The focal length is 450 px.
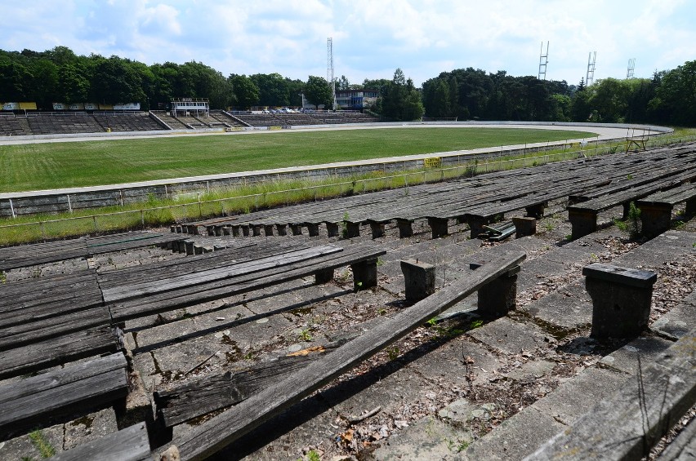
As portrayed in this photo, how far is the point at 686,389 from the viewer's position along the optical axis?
2006 millimetres

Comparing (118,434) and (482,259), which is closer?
(118,434)

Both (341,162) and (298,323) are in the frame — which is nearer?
(298,323)

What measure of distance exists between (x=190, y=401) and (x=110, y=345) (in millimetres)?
1045

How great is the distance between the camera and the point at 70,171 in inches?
1708

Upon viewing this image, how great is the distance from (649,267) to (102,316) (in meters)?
5.98

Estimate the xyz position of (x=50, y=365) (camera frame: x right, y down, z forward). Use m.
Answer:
(-2.09, 0.95, 3.20)

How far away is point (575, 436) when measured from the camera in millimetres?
1802

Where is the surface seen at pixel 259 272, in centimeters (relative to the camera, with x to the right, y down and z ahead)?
(-101, 47, 517)

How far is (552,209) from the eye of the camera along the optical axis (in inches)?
469

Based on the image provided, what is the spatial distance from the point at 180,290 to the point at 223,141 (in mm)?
70112

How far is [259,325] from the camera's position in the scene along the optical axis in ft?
15.6

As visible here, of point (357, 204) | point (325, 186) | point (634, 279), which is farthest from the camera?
point (325, 186)

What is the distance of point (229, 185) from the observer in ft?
94.7

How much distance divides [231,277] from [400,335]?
7.75 ft

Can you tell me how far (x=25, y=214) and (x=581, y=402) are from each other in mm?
28057

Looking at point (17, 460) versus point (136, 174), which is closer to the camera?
point (17, 460)

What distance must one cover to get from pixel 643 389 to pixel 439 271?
4.17 m

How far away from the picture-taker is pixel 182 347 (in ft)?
14.2

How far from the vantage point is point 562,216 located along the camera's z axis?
10.5 metres

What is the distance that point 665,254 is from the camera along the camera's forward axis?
596cm

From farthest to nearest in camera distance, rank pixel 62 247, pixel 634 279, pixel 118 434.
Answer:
pixel 62 247 → pixel 634 279 → pixel 118 434

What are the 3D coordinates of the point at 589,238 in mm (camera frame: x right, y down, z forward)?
(3936, 133, 7418)
